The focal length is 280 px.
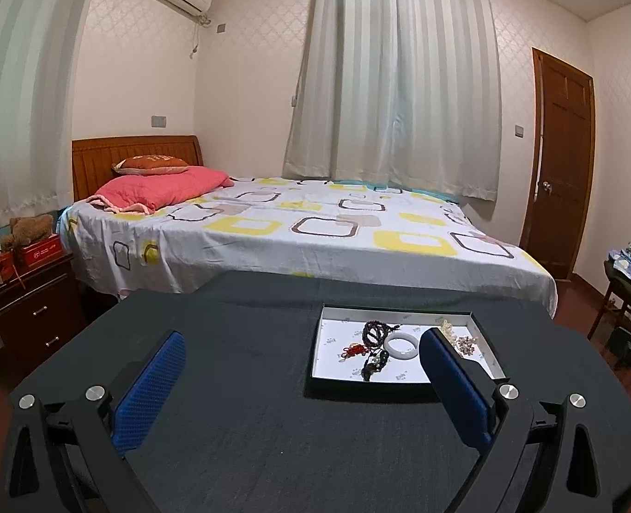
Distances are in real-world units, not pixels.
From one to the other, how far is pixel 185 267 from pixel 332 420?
0.72 m

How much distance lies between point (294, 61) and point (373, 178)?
1.15m

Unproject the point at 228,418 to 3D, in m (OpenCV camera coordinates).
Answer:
(-0.116, 0.221, 0.329)

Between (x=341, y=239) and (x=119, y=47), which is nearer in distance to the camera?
(x=341, y=239)

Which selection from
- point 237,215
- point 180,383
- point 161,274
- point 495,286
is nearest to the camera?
point 180,383

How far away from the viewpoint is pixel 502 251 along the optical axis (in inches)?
33.69

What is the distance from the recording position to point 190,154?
2129mm

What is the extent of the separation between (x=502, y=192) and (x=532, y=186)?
1.053ft

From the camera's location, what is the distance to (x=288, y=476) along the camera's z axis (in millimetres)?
256

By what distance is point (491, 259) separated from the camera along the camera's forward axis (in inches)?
29.46

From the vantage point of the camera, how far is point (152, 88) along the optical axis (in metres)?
1.56

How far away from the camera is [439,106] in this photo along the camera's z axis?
173.5 centimetres

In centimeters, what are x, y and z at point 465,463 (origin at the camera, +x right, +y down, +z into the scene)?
(19.8, 26.7, 25.7)

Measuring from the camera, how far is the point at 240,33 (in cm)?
183.6

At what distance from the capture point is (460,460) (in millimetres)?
263

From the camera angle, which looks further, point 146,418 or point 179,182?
point 179,182

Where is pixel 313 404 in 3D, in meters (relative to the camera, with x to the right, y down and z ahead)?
(-0.001, 0.211, 0.368)

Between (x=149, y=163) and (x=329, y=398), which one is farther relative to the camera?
(x=149, y=163)

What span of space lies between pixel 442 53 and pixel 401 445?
2.34 m

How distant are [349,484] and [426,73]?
228.3cm

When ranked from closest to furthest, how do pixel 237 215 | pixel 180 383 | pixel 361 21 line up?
pixel 180 383 → pixel 237 215 → pixel 361 21

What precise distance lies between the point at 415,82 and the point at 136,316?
7.045 feet

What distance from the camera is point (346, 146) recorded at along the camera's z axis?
196.7cm
